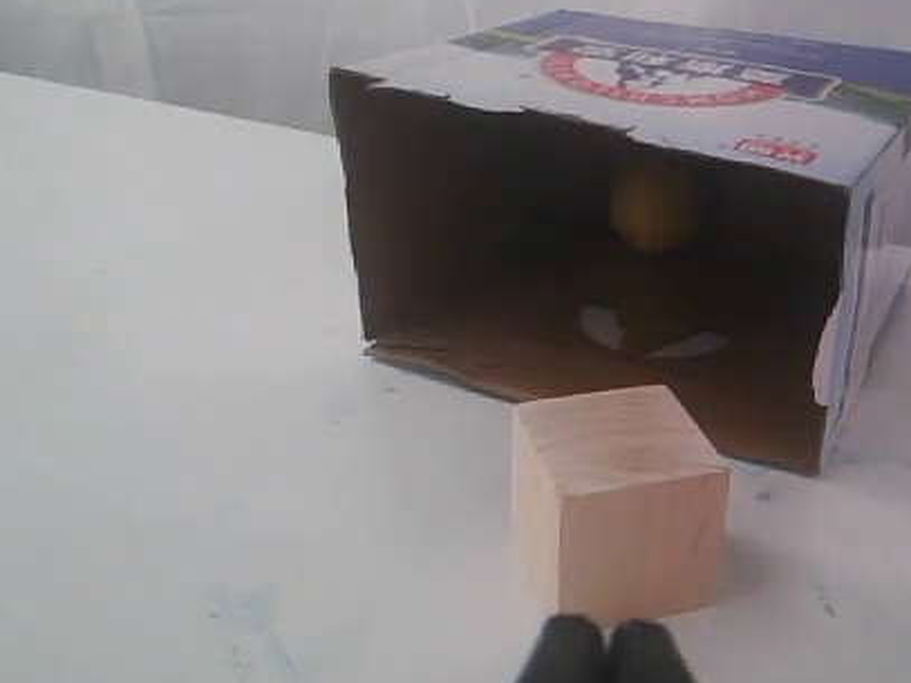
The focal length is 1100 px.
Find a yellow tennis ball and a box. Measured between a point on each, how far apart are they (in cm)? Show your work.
Yellow tennis ball: at (654, 207), depth ≈ 62.7 cm
Box: at (565, 211), depth ≈ 67.7 cm
Gap across the image ≈ 5.3 cm
Depth gap = 67.7 − 62.7 = 5.0 cm
Total distance = √(gap across the image² + depth gap²) = √(5.3² + 5.0²) = 7.3 cm
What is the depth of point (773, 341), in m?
0.572
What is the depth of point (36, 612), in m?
0.378
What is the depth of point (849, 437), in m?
0.500
